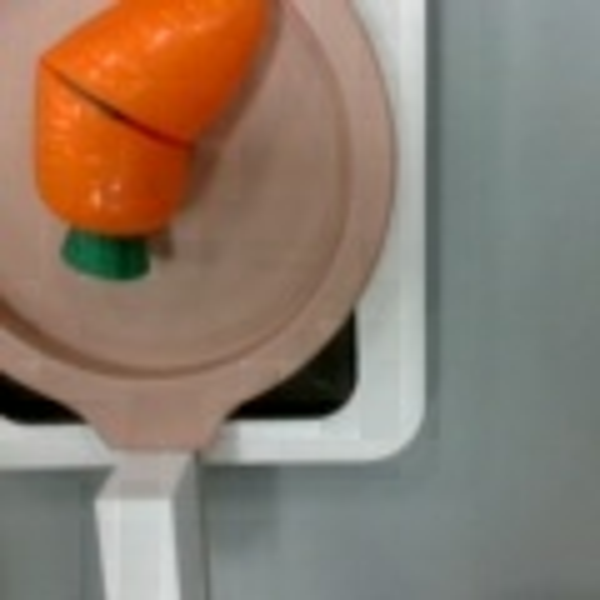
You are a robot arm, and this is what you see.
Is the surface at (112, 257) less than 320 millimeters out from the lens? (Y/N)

Y

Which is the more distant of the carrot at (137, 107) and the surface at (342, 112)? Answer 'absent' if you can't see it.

the surface at (342, 112)

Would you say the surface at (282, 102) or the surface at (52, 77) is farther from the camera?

the surface at (282, 102)

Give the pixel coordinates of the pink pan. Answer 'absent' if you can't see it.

(287, 237)

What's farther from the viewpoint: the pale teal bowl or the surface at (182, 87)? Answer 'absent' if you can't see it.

absent

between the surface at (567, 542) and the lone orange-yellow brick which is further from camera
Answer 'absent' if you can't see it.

absent

